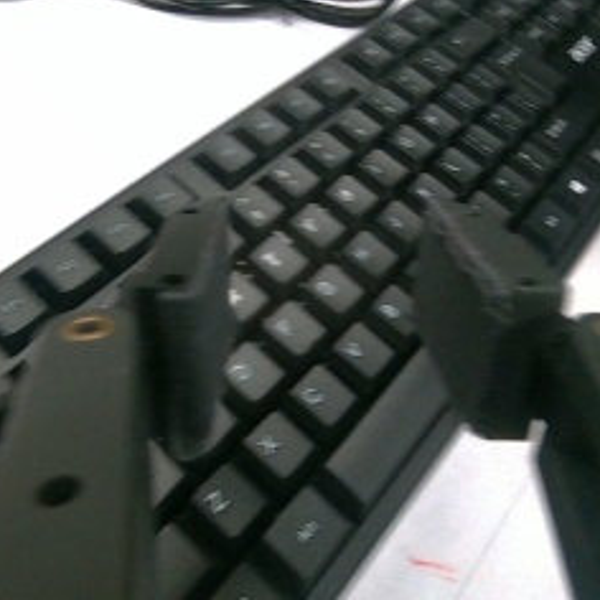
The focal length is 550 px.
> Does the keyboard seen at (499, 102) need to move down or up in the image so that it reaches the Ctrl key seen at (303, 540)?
Down
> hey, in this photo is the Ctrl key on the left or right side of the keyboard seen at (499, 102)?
Left
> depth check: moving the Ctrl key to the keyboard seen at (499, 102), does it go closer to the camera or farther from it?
Farther
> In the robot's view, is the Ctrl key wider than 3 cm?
No
